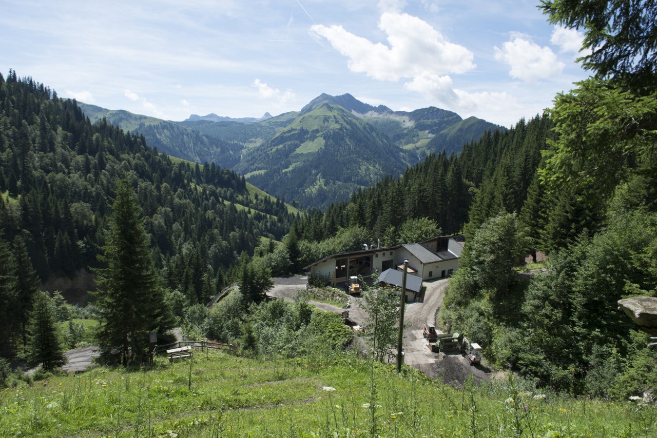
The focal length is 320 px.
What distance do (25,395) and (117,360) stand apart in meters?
14.0

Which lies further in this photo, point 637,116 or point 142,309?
point 142,309

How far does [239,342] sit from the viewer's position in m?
28.6

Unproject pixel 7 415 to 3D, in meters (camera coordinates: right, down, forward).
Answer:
(-8.31, 5.10, 8.34)

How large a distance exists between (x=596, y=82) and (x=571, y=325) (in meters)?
20.4

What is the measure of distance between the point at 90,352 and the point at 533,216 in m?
58.1

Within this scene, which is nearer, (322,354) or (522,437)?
(522,437)

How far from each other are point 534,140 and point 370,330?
75.5 meters

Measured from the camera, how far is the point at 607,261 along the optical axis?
20797 millimetres

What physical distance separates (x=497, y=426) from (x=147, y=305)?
77.6 feet

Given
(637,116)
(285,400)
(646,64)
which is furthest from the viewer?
(285,400)

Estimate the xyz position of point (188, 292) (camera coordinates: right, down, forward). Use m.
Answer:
(-34.76, 18.11, 79.75)

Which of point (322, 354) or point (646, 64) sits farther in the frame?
point (322, 354)

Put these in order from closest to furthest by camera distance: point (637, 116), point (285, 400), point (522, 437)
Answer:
1. point (522, 437)
2. point (637, 116)
3. point (285, 400)

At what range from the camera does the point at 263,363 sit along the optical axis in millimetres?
17422

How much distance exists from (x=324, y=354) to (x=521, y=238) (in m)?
22.8

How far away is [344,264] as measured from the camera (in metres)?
54.1

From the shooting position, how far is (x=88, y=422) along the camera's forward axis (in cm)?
838

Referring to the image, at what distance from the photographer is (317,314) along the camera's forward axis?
36938 mm

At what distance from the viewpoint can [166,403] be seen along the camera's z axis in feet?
32.6

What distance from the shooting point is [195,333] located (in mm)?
34344

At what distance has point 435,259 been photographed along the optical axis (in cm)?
5350

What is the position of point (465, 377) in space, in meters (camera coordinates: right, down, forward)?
(9.41, 10.85, 22.06)
